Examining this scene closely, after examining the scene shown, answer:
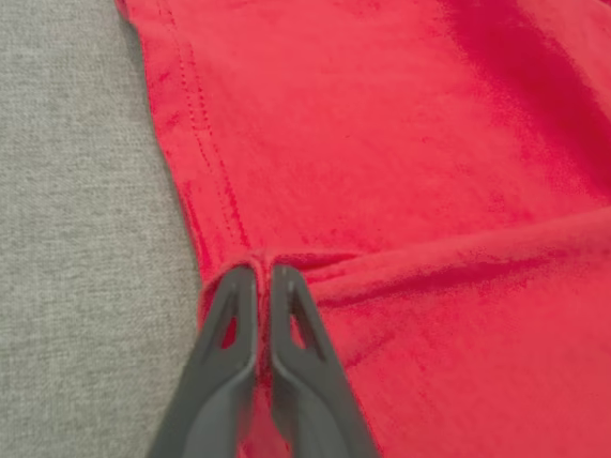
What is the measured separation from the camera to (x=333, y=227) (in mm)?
156

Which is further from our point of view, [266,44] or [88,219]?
[266,44]

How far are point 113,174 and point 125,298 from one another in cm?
4.0

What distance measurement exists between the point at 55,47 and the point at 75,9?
2.5cm

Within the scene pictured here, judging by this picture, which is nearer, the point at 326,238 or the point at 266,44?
the point at 326,238

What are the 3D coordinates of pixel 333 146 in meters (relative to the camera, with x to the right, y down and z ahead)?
(0.009, -0.027, 0.178)

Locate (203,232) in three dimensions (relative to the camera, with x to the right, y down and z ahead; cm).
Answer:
(-2.7, 0.1, 13.9)

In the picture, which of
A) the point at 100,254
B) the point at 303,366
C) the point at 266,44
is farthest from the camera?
the point at 266,44

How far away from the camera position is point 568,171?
7.82 inches

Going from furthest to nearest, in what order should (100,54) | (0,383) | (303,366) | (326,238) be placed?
(100,54) > (326,238) > (0,383) > (303,366)

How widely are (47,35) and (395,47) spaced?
133 millimetres

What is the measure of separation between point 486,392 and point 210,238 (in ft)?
0.261

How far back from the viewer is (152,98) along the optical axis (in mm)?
161

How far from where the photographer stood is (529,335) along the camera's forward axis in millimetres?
145

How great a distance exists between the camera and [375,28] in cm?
22.5

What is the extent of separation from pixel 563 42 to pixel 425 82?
0.052 meters

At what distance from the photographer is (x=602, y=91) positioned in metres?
0.202

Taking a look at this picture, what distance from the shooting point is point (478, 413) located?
12.9 centimetres

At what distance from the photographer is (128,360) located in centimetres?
11.8

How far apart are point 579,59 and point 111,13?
0.174 meters

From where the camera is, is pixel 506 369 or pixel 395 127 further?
pixel 395 127

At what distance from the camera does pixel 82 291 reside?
124 mm

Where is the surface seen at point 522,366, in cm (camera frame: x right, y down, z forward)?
(5.6, 3.6, 13.9)
